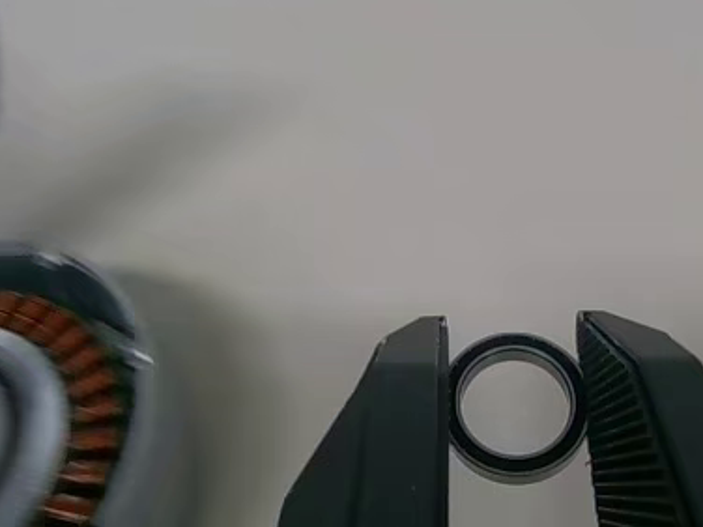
Point [268, 309] and point [391, 518]: which of them is farther from the lens?
point [268, 309]

Point [133, 524] and point [378, 419]: which of them is farther from the lens?
point [133, 524]

Point [169, 447] and point [324, 464]: which of them is farther from the lens?
point [169, 447]

Determine the distance from point [324, 464] to point [169, 447]. (in inches) Just the number.
2.7

camera to point [320, 466] distance pls
(in inches) Just the number.
2.8

what is distance between point [378, 419] and point [133, 524]
(in inches) Just the number.
2.6

